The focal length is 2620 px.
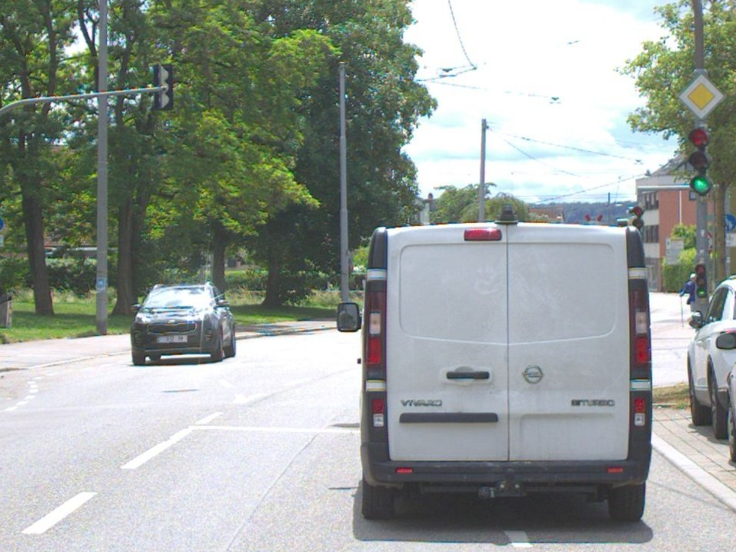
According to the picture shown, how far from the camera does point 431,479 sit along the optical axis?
16.1 m

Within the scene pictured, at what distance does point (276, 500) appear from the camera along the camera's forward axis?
18570mm

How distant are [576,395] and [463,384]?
71cm

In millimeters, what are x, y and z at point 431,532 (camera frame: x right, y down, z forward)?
(407, 1627, 16713)

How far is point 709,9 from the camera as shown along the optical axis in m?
34.4

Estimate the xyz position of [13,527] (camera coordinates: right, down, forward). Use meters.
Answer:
(-2.22, 1.57, 16.29)

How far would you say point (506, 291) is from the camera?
53.1ft

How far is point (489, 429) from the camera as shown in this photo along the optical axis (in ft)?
52.9

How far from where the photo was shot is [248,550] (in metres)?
15.1

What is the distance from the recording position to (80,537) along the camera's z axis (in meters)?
15.8

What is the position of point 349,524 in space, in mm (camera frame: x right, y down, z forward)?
(-121, 1592, 16813)

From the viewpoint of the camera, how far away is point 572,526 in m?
17.1

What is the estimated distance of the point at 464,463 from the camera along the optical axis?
636 inches
